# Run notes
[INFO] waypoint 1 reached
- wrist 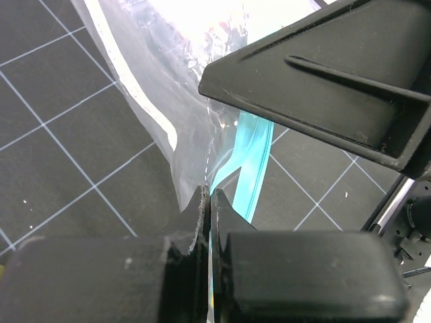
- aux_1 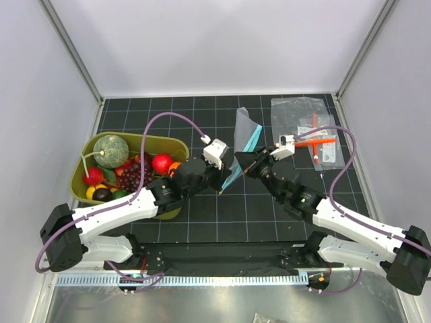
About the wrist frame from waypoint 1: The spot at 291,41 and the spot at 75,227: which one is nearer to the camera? the spot at 291,41
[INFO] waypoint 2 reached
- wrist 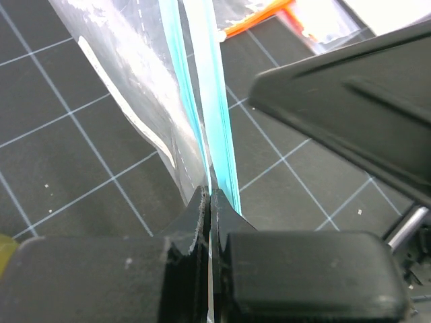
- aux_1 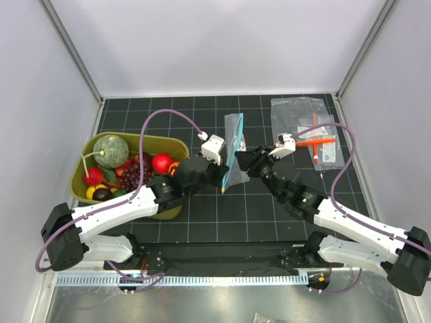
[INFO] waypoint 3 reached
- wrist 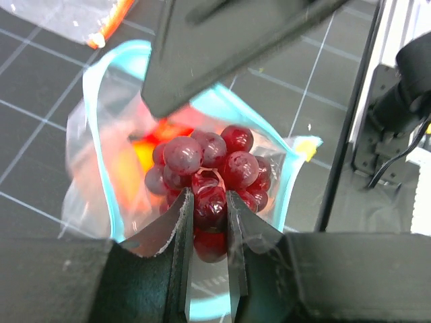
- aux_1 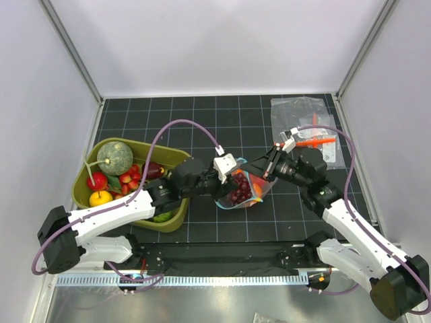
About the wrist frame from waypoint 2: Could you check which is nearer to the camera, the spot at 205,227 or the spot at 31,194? the spot at 205,227
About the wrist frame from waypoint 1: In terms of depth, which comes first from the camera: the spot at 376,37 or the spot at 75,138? the spot at 376,37
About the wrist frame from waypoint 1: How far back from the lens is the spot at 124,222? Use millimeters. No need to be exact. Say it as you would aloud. three hundred eighteen millimetres
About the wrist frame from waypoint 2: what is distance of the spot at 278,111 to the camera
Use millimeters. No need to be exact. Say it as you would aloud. one hundred four millimetres
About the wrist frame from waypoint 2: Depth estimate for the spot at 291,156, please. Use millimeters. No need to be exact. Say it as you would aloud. three hundred ninety-six millimetres
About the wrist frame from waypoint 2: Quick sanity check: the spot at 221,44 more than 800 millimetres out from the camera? no
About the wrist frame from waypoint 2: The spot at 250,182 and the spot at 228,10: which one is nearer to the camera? the spot at 250,182
